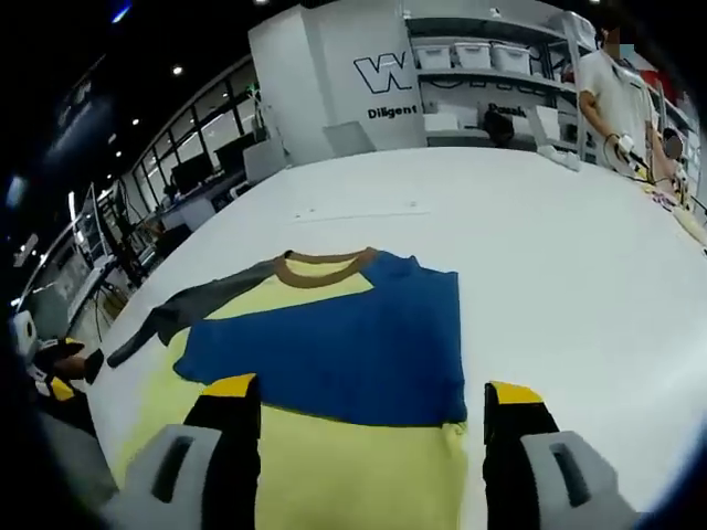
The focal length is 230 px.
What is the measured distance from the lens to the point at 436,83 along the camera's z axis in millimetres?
1683

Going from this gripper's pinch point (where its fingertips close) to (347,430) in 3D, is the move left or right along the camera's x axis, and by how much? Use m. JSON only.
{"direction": "left", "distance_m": 0.025}

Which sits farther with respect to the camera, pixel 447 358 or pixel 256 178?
pixel 256 178

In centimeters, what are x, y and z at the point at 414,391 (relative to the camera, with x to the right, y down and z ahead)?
(3.5, 8.2, 14.9)

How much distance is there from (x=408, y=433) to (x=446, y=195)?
39.2 centimetres

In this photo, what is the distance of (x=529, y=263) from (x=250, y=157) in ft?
7.988

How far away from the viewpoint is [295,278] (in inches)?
11.19

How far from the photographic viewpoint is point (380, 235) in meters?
0.329

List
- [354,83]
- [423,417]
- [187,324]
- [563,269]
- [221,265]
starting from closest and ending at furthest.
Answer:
[423,417] → [563,269] → [187,324] → [221,265] → [354,83]

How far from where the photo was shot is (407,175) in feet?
1.761

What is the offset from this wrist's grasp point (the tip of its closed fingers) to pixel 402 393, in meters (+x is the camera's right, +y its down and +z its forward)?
(0.015, 0.029, 0.023)

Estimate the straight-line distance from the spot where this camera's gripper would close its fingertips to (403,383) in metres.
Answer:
0.040

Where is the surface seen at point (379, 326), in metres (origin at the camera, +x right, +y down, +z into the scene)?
(0.012, 0.044, 0.201)

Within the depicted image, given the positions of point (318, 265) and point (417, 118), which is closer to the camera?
point (318, 265)

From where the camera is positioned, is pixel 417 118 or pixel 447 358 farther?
pixel 417 118

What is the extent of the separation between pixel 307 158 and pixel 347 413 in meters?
2.588

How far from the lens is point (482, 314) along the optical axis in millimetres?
191

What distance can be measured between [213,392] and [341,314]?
6.00 inches

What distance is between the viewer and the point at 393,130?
2142mm

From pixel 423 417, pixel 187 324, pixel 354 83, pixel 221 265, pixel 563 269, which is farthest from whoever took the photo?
pixel 354 83

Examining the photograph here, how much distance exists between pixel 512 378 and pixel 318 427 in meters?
0.149

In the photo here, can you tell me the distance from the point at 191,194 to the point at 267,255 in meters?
2.456

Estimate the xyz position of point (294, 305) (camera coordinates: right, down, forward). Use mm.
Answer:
(-79, 32, 247)

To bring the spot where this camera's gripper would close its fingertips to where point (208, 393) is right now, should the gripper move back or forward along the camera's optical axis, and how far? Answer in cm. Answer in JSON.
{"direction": "back", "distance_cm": 5.3}

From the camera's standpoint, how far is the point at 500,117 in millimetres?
1359

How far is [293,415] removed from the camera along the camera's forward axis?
15.1 cm

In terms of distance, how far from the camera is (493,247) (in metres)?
0.259
